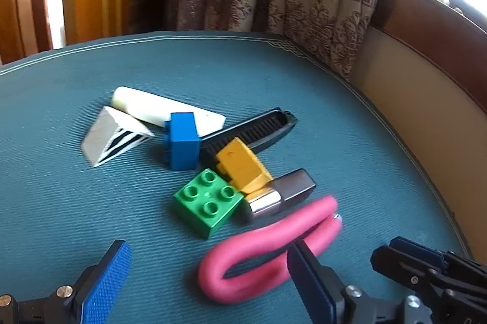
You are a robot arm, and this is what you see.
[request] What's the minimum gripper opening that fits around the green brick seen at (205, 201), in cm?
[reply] 3.6 cm wide.
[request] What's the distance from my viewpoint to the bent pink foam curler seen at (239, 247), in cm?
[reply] Depth: 12.1 cm.
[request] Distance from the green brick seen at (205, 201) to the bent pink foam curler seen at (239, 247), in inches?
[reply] Looks like 1.4 in.
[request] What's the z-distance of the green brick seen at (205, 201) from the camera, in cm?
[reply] Roughly 13.9 cm.
